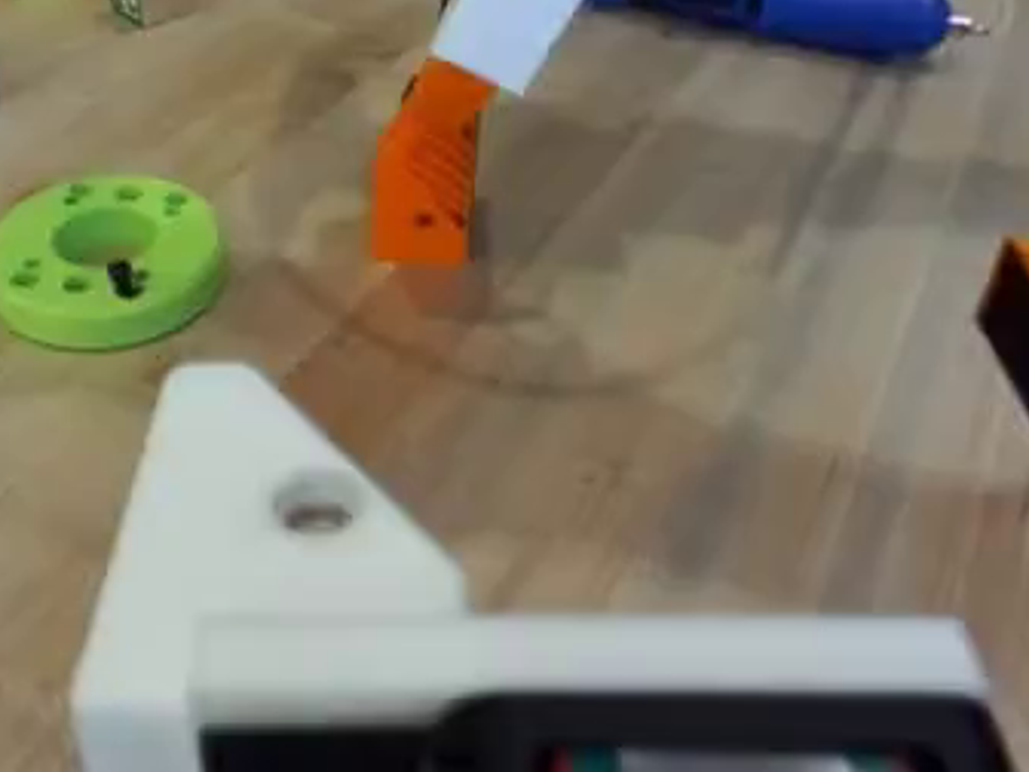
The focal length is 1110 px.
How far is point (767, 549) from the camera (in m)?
0.35
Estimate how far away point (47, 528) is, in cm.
33.9
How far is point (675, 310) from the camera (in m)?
0.44
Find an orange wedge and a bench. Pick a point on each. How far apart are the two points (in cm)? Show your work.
Orange wedge: at (427, 166), depth ≈ 43.0 cm
Bench: at (813, 280), depth ≈ 46.4 cm
Gap across the image ≈ 16.6 cm
Depth gap = 46.4 - 43.0 = 3.4 cm
Straight-line distance = sqrt(gap across the image^2 + depth gap^2) = sqrt(16.6^2 + 3.4^2) = 16.9 cm
